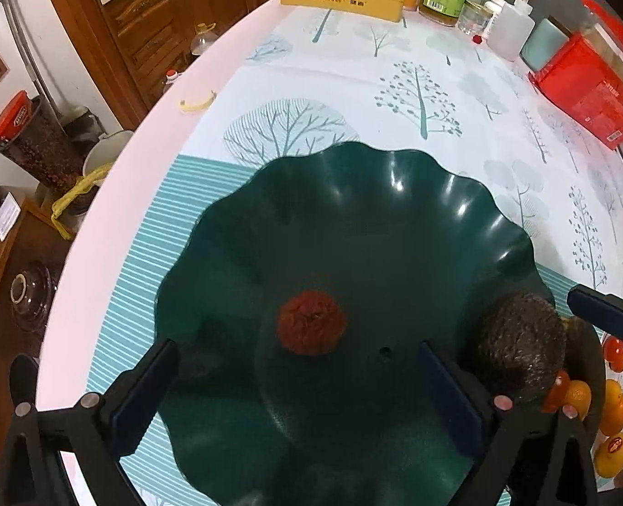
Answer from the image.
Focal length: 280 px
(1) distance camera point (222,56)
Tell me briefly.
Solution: It's about 9.1 inches away.
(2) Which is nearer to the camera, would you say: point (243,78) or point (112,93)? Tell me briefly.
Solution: Point (243,78) is the nearer one.
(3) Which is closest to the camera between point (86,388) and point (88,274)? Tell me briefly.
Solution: Point (86,388), I think.
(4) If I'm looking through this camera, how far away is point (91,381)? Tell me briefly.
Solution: Estimated at 4.9 inches.
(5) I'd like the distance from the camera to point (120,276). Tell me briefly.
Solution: That's 5.9 inches.
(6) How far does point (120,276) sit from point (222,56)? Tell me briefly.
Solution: Somewhere around 9.4 inches.
